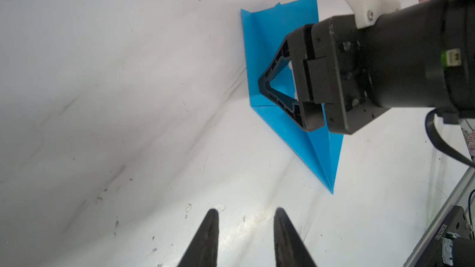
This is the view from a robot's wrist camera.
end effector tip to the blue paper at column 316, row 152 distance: 15.3cm
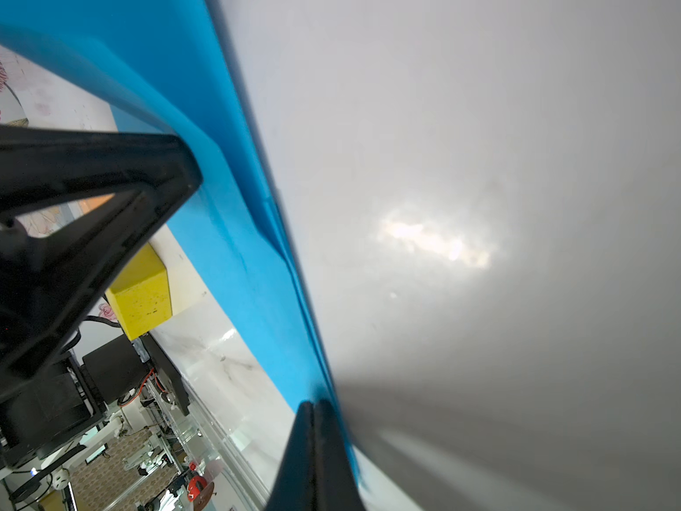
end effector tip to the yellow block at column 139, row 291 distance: 12.7cm
